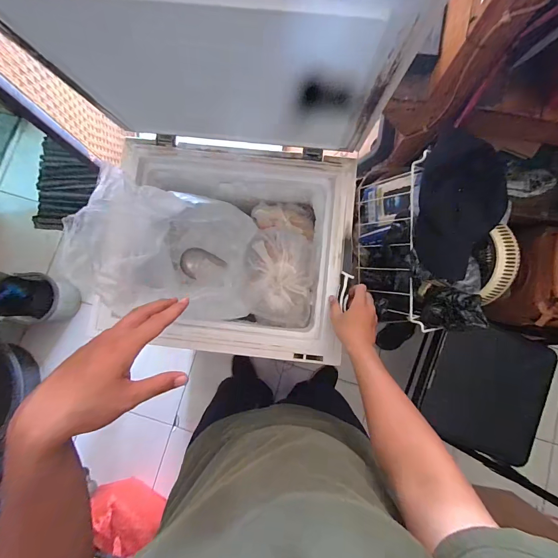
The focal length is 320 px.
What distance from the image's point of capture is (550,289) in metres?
0.94

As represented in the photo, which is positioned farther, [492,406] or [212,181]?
[492,406]

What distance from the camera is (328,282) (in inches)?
27.17

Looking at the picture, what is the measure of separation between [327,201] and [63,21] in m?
0.53

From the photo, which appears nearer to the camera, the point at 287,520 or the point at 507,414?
the point at 287,520

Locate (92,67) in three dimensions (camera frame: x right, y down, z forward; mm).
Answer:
(-304, -343, 517)

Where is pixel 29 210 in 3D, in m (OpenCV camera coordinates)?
(-1.195, -0.328, 1.525)

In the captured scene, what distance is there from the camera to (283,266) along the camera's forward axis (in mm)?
696

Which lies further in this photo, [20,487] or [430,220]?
[430,220]

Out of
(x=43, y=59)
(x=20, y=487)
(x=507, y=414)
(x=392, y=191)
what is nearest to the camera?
(x=20, y=487)

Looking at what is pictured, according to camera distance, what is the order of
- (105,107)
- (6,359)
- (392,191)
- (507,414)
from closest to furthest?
(105,107) < (392,191) < (507,414) < (6,359)

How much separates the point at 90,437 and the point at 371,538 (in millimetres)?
1484

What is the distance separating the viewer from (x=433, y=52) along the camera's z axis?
0.60m

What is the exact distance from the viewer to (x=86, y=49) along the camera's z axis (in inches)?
19.45

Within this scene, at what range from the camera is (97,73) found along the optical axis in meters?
0.53

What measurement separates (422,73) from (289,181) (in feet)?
1.10

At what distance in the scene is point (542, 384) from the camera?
1023mm

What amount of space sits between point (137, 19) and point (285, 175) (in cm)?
38.8

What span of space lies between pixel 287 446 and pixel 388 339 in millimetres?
1142

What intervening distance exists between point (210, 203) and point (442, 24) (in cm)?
55.4

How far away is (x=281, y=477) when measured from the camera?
371 millimetres

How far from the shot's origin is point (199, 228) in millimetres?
758

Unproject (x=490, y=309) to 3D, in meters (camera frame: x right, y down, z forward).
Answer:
(0.738, 0.106, 1.108)
